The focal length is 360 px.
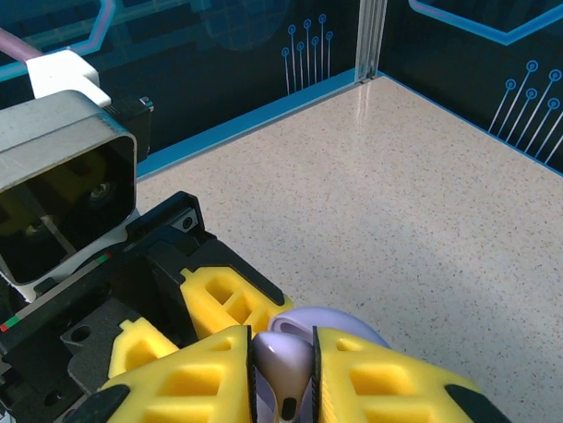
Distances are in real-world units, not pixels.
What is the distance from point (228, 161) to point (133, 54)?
22.9 cm

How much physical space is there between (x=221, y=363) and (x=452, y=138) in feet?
2.25

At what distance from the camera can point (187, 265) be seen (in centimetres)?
13.5

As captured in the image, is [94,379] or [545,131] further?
[545,131]

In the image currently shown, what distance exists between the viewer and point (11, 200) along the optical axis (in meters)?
0.08

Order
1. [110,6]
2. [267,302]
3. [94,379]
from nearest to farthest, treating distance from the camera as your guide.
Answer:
[94,379] → [267,302] → [110,6]

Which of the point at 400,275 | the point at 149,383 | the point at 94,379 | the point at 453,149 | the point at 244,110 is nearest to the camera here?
the point at 149,383

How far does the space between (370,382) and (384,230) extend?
478mm

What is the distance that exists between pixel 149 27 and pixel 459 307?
601mm

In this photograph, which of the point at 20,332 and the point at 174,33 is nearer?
the point at 20,332

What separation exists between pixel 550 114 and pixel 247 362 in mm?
691

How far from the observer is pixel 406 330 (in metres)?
0.43

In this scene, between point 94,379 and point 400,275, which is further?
point 400,275

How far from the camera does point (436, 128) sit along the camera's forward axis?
2.213 ft

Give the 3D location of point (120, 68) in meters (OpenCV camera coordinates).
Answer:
(-0.259, -0.229, 0.575)

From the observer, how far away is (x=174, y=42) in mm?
596

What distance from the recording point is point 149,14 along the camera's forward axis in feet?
1.80

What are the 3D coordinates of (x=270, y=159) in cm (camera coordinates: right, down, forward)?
(-1.9, -9.3, 64.9)

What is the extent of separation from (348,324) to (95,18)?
59.0 cm

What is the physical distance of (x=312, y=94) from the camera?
795 millimetres

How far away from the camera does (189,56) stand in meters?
0.63

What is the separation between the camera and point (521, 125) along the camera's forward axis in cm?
62.2

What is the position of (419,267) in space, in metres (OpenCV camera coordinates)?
(0.185, 0.075, 0.485)
